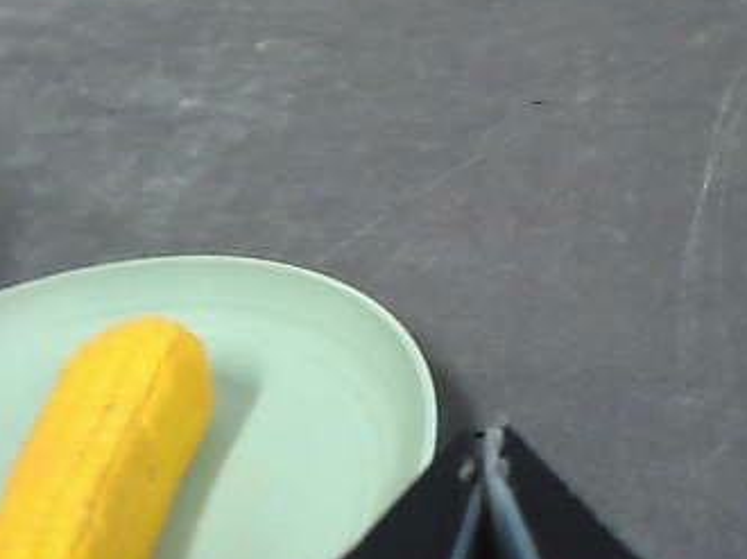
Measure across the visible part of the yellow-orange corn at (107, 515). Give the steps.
Real size: about 4.2 cm
Edges: (10, 473), (160, 538)
Size in the image = sqrt((160 - 10)^2 + (538 - 473)^2) = 163 px
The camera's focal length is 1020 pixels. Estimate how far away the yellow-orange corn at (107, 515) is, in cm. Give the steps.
Depth = focal length * real size / size in the image = 1020 * 4.2 / 163 = 26.3 cm
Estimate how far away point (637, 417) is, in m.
0.319
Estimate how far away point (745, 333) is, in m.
0.348
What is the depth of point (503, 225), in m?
0.422
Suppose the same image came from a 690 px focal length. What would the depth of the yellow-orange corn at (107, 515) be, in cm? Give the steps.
Depth = focal length * real size / size in the image = 690 * 4.2 / 163 = 17.8 cm
